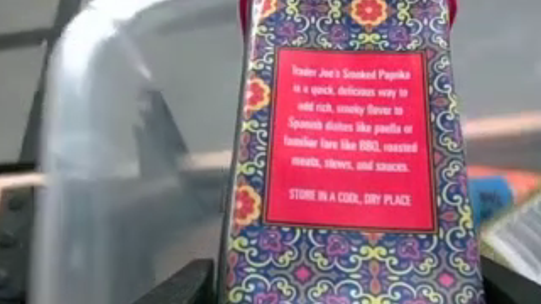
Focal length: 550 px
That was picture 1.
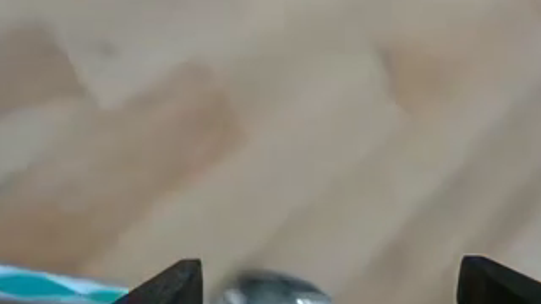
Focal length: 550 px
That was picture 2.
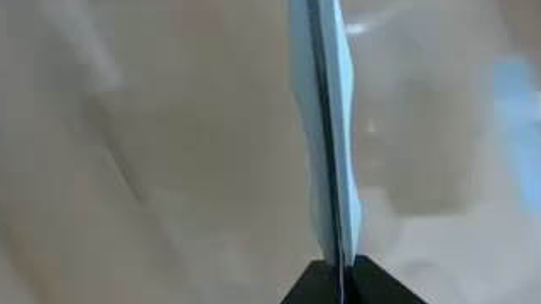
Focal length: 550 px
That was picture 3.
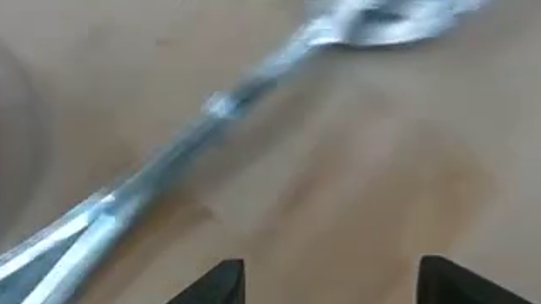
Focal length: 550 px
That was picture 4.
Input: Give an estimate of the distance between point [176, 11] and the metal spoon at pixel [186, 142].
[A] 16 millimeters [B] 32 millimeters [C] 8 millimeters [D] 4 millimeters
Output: B
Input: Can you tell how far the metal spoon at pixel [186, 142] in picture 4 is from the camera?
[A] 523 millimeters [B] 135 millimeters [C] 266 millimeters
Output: B
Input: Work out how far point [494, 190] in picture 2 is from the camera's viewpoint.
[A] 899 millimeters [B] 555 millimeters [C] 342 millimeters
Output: C
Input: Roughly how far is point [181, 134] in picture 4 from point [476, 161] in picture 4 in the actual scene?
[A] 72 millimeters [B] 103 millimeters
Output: A
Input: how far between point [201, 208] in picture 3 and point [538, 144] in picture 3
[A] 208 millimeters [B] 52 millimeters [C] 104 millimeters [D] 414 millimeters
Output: C
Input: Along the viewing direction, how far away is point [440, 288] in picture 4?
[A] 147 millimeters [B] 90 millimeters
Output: B
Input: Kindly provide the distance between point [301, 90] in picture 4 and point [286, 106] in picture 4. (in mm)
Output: 6 millimeters
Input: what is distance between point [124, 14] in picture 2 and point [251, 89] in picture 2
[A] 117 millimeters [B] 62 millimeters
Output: B
